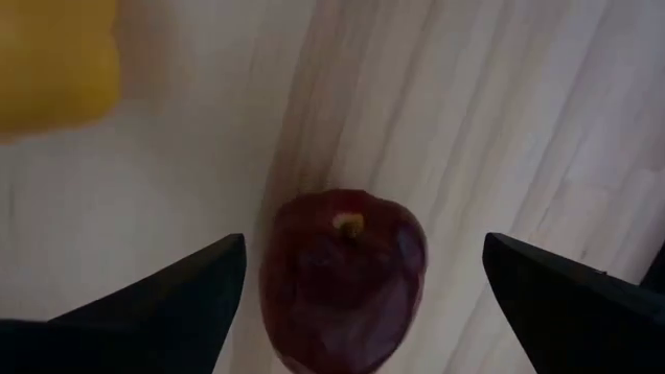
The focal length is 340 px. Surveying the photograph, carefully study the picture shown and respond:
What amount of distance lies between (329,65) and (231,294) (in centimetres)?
10.1

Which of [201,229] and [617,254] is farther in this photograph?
[617,254]

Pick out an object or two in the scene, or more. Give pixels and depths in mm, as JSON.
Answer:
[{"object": "dark-red apple", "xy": [343, 276], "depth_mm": 117}]

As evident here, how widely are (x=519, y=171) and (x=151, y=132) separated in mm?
182

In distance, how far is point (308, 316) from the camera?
4.61 inches

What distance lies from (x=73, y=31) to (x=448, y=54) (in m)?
0.14

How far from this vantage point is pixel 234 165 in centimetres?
15.1

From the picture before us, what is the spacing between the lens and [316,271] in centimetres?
11.8

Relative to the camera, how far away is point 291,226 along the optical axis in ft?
0.43

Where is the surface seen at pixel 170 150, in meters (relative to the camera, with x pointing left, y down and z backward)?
(0.068, -0.015, -0.144)

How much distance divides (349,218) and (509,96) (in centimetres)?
10.9

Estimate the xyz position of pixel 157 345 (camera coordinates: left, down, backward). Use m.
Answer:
(0.033, 0.030, -0.064)

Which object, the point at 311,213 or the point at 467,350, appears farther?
the point at 467,350

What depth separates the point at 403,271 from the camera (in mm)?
123

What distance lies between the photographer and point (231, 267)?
0.312 ft

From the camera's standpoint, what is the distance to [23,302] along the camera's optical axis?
0.15 meters

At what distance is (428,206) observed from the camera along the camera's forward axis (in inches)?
7.04

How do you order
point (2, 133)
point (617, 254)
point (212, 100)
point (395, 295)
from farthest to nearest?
point (617, 254), point (212, 100), point (395, 295), point (2, 133)
